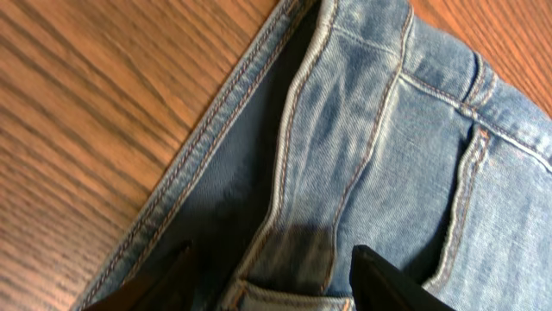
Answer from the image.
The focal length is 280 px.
horizontal and vertical gripper correction for the denim (cm) = 3.5 to the right / 2.9 up
remaining stroke from the jaw tips to the denim (cm) = 2.8
